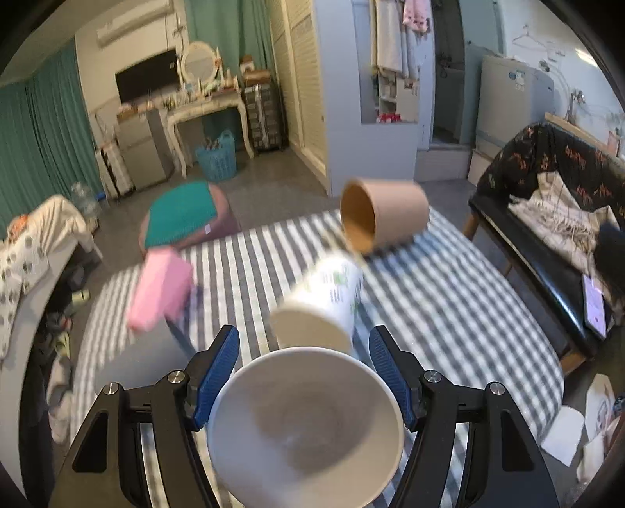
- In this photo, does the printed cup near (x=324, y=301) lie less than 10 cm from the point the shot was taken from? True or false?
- False.
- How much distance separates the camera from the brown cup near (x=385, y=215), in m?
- Approx. 0.238 m.
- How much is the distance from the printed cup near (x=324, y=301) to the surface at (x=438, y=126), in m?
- Approx. 2.589 m.
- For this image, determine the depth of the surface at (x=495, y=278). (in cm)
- Approx. 23.7 cm.
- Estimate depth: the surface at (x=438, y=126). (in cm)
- Approx. 184.0 cm.
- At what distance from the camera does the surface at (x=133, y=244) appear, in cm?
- Approx. 132.0 cm.
